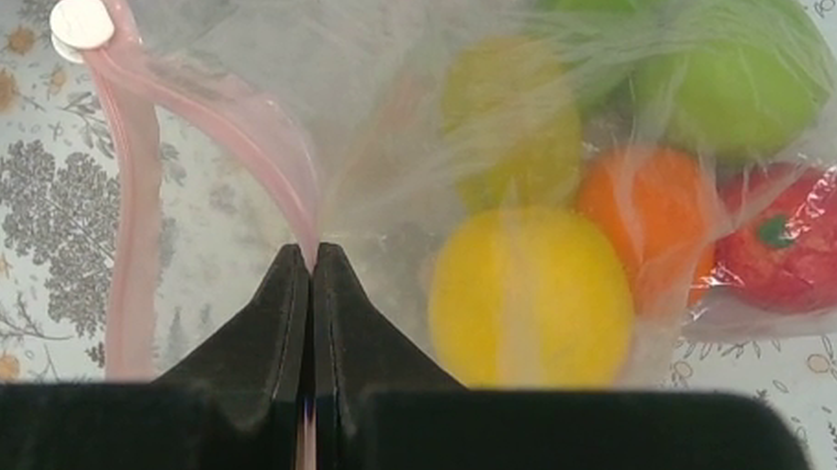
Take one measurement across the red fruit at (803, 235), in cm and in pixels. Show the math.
True size ≈ 5.8 cm
Edges: (794, 312), (811, 170)
Size in the image = √((811 - 794)² + (312 - 170)²) = 143 px
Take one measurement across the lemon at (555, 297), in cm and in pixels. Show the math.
True size ≈ 7.5 cm
Edges: (430, 297), (630, 297)
Size in the image = 630 - 430 = 200 px
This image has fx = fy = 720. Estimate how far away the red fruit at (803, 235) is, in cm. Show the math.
Depth = focal length · true size / size in the image = 720 · 5.8 / 143 = 29.2 cm
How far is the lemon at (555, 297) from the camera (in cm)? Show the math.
Depth = focal length · true size / size in the image = 720 · 7.5 / 200 = 27.0 cm
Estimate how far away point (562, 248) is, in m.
0.271
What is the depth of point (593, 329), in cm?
26.2
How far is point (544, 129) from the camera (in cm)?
32.3
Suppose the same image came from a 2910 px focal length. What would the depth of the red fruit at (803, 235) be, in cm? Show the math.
Depth = focal length · true size / size in the image = 2910 · 5.8 / 143 = 118.0 cm
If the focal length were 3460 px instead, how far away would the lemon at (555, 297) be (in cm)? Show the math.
Depth = focal length · true size / size in the image = 3460 · 7.5 / 200 = 129.8 cm
